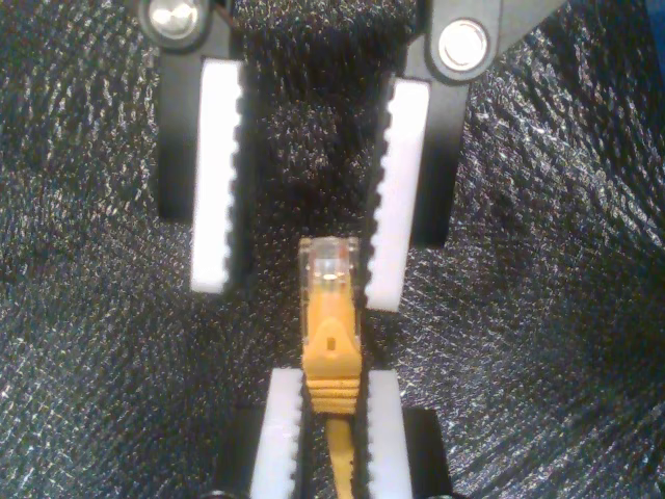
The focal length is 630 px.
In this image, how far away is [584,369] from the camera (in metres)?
0.406

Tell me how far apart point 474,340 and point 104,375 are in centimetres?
23.9

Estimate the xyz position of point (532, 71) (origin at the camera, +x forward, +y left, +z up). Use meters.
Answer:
(0.425, -0.128, 0.117)

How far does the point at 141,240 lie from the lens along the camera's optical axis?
41.5 centimetres

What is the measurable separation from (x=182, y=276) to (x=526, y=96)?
0.256 m

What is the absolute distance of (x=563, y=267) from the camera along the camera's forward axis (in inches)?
16.30

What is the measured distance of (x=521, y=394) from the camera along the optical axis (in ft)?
1.324

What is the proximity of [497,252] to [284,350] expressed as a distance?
153 millimetres

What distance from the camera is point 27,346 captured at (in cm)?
41.2

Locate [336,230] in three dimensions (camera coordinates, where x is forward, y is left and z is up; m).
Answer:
(0.415, 0.003, 0.011)

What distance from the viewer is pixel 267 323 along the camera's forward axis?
1.345ft

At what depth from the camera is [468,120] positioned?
423mm

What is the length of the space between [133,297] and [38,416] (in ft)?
0.313

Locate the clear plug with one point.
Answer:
(328, 267)

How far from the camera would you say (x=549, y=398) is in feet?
1.322
